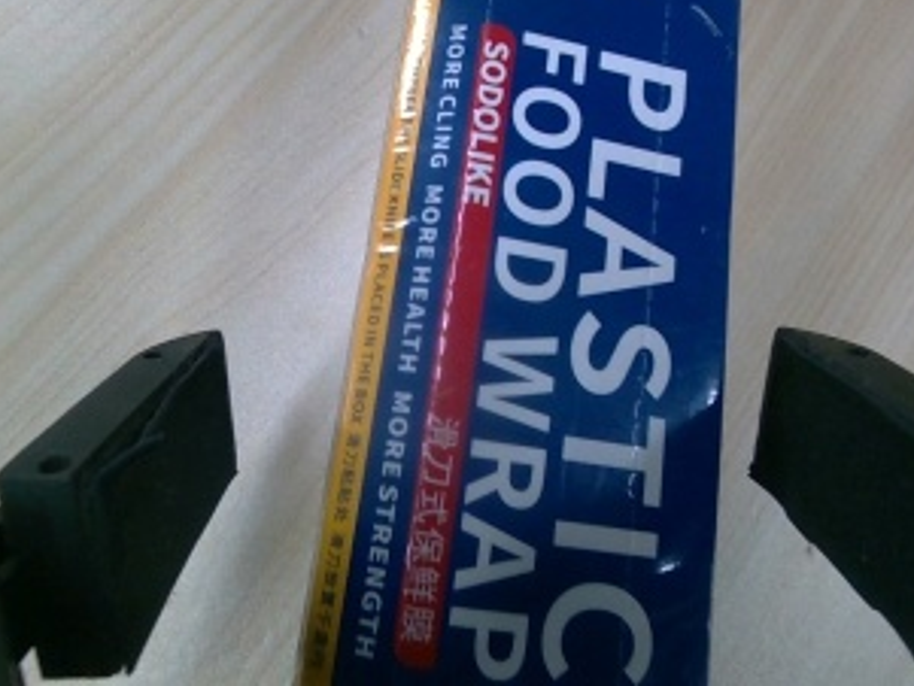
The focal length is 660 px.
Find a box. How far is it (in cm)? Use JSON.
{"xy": [514, 556], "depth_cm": 7.9}
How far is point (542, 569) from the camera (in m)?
0.080
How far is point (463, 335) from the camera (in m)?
0.084
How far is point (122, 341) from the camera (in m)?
0.135
